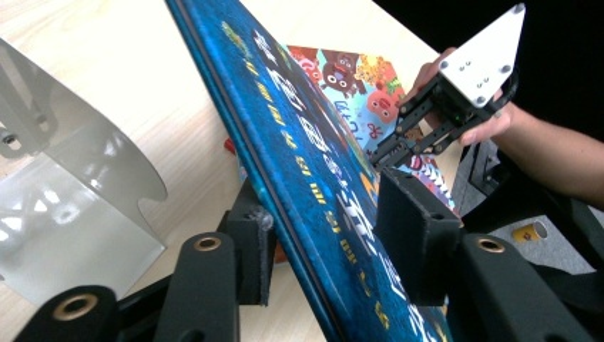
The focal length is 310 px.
[request] Check whether the distance from the camera to the spot at [366, 59] exceeds 0.2m. Reply YES or NO.
[reply] YES
[request] What's the depth of the spot at [470, 294] in this frame?
[reply] 0.062m
[request] Distance of the spot at [465, 50] from the lens?
[reply] 0.271m
[request] How far from the camera would you say the spot at [163, 80] is?
[reply] 0.343m
[request] How far back from the lens is the spot at [570, 184]?
[reply] 0.464m
